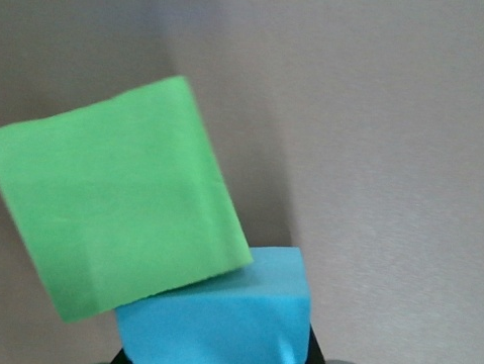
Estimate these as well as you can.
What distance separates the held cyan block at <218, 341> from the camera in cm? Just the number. 11.5
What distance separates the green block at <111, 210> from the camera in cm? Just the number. 11.2
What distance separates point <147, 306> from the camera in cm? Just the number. 11.5
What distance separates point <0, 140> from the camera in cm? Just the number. 10.9
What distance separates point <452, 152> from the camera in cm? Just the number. 17.0
